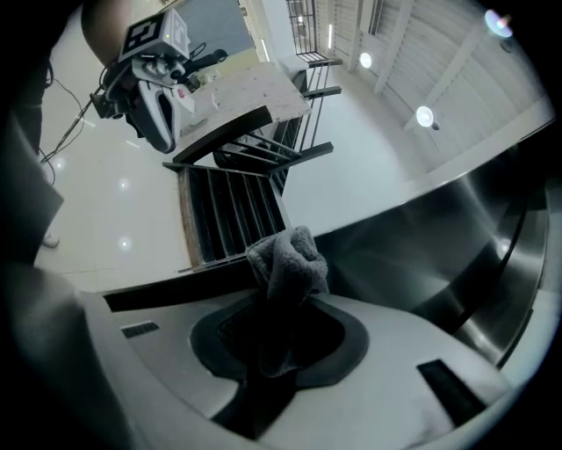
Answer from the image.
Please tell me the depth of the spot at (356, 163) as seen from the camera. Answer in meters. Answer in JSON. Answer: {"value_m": 3.02}
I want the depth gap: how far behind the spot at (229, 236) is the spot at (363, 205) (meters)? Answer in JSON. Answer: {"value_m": 1.39}
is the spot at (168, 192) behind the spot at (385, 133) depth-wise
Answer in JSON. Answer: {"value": false}
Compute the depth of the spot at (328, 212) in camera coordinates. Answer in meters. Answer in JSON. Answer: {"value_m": 3.07}
